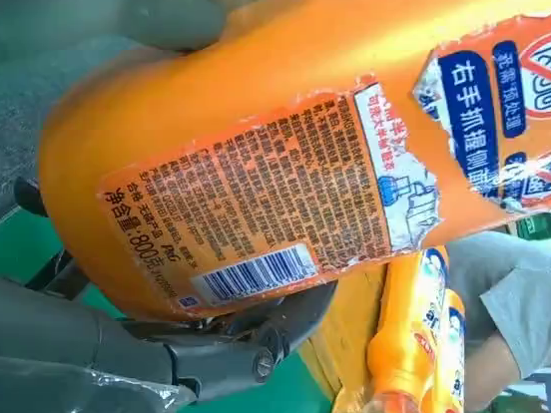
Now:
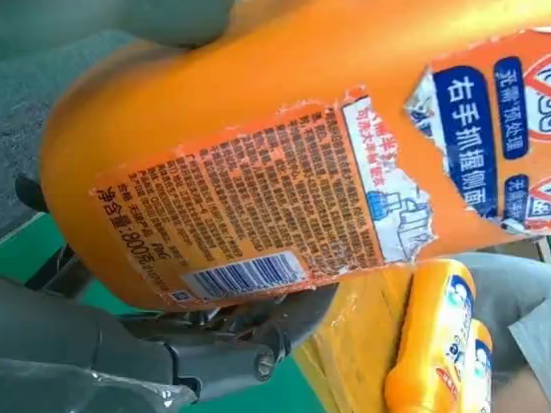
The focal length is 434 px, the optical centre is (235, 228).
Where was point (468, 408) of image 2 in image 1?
[444, 370]
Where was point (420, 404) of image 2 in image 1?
[401, 367]
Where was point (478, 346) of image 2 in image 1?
[452, 314]
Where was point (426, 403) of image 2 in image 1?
[406, 366]
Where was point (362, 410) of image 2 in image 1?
[347, 376]
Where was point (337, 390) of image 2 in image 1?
[323, 357]
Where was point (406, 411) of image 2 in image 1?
[388, 375]
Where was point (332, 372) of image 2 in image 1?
[318, 341]
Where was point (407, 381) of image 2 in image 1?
[388, 347]
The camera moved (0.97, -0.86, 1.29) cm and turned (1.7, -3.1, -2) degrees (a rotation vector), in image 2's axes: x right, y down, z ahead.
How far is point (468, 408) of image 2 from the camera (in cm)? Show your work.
Same point in image 1: (444, 370)
Lens distortion: small
With the camera's turn undone = (444, 370) rotated by (-1.7, 3.1, 2) degrees = (471, 397)
Shift in y = 397 - 408 = -11 px
Pixels from centre = 397 - 228 = 169 px
Depth = (focal length * move down - pixels from centre * move ahead) / shift = (434 * (-0.86) - 169 * 1.29) / (-11) = (-373.24 - 218.01) / (-11) = -591.25 / (-11) = 53.8 cm
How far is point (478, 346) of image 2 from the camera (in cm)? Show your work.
Same point in image 1: (452, 314)
Lens distortion: small
With the camera's turn undone = (452, 314) rotated by (-1.7, 3.1, 2) degrees = (480, 338)
Shift in y = 338 - 346 = -8 px, too small to triangulate
Depth ~ 58.8 cm
